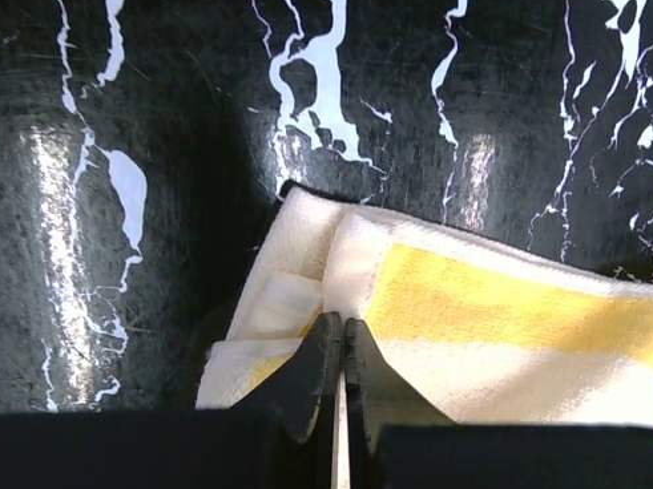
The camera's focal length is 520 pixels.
**Question:** Please compute the straight-line distance between the spot at <367, 335> and the spot at <647, 217>.
A: 0.234 meters B: 0.130 meters
**Answer:** B

**Question:** Please compute the straight-line distance between the spot at <275, 31> and the spot at <520, 253>.
A: 0.107 meters B: 0.069 meters
**Answer:** A

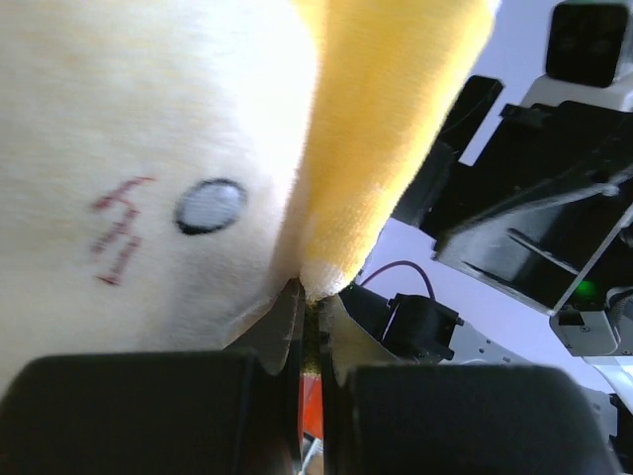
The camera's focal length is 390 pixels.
**Question:** Please compute the straight-line distance between the spot at <599, 364> and the spot at <528, 225>.
A: 0.106 meters B: 0.478 meters C: 0.225 meters D: 0.050 meters
**Answer:** C

**Question:** Please compute the straight-line distance between the spot at <437, 68> and the spot at <487, 361>.
A: 0.409 meters B: 0.856 meters C: 1.794 meters D: 0.195 meters
**Answer:** A

